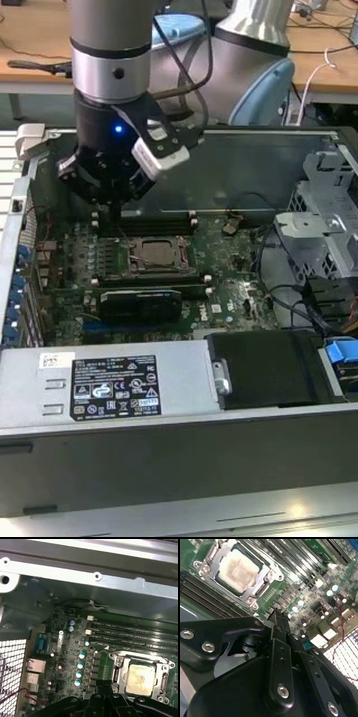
(1) Is the cpu located at (140, 678) in excess of 10 cm from the lens? (yes/no)
Solution: Yes.
(2) Looking at this photo, what's the depth of pixel (68, 709) in centimeters? Number only.
Solution: 9.8
(3) Which sits closer to the camera, pixel (42, 604) or pixel (94, 568), in this frame?
Solution: pixel (94, 568)
(4) From this vantage point, how far off is pixel (100, 676) in centimeters? Number only.
Solution: 22.3
